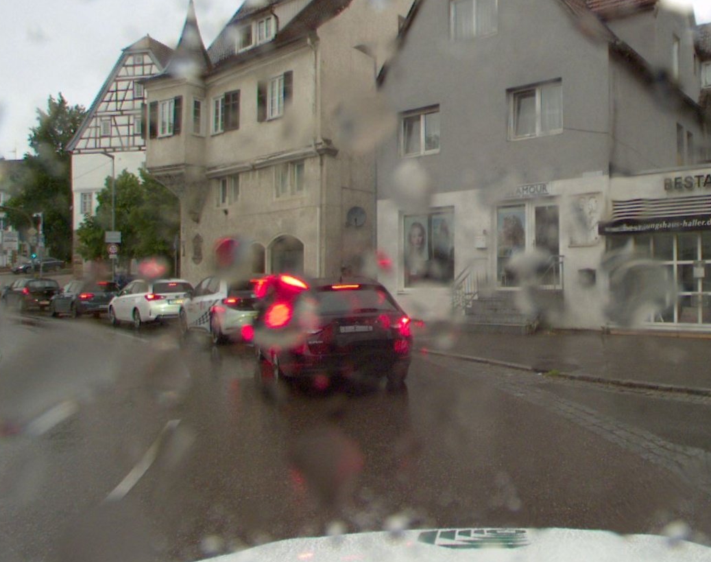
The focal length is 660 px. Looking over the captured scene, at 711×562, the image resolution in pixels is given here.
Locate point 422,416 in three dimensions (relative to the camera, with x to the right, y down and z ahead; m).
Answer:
(0.89, 1.66, 8.29)

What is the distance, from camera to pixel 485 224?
17531 millimetres

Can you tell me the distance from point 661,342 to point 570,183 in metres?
4.95

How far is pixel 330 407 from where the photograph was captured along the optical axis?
326 inches

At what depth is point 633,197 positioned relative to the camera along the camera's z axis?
14581mm

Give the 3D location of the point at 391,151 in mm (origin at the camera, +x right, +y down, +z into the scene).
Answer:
(1218, -3862, 20081)

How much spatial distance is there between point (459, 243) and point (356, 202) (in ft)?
20.7

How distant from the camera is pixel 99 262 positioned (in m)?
47.0

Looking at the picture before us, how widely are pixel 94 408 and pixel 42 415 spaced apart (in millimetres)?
552

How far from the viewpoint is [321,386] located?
8362 mm

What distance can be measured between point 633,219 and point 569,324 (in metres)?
3.10

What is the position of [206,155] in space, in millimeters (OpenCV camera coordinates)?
(-5641, -4905, 27553)

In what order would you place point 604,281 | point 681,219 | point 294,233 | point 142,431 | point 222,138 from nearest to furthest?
point 142,431 < point 681,219 < point 604,281 < point 294,233 < point 222,138

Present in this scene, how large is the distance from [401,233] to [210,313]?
22.4 ft

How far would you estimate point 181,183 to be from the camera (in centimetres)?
2792

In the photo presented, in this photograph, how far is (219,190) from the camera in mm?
27803

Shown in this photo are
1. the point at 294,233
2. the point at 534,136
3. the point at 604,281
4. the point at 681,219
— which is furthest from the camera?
the point at 294,233

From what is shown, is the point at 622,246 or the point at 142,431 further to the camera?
the point at 622,246

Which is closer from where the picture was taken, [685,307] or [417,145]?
[685,307]

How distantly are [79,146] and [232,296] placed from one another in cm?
4769

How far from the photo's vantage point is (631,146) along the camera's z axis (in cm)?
1611

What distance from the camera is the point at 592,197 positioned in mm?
15229
